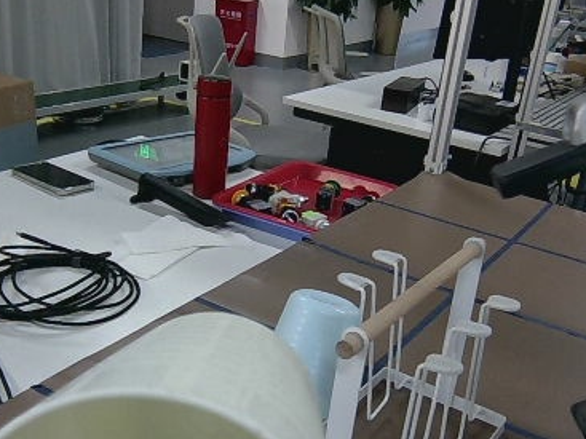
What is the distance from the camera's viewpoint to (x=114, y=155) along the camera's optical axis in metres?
1.483

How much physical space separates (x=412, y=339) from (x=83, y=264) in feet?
1.667

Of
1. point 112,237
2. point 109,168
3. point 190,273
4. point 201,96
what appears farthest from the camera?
point 109,168

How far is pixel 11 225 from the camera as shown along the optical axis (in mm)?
1199

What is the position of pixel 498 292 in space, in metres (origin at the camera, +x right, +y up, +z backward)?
(0.271, -0.097, -0.975)

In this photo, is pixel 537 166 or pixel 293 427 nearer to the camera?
pixel 293 427

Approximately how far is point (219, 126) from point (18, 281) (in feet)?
1.589

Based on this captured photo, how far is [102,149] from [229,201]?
351 mm

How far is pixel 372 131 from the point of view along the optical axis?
7.135 feet

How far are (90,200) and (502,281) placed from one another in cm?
73.1

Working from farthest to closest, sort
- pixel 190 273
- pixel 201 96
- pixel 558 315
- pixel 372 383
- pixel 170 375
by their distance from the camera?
pixel 201 96, pixel 190 273, pixel 558 315, pixel 372 383, pixel 170 375

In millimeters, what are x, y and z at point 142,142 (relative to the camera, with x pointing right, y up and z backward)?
(-318, 161, -1577)

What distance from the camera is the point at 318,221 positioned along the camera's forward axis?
1.262 m

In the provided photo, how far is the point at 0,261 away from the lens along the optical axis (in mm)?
1038

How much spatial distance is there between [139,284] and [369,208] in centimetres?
40.1

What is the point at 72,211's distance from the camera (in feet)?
4.170

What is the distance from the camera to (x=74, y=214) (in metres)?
1.264

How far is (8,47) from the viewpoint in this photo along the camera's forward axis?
12.973ft

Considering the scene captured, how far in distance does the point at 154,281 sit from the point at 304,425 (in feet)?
3.058

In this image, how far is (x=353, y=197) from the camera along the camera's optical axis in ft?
4.578

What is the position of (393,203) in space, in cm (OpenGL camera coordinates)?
(17.0, 2.6, -126.0)

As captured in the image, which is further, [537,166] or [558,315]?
[558,315]

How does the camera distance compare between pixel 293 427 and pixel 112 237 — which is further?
pixel 112 237
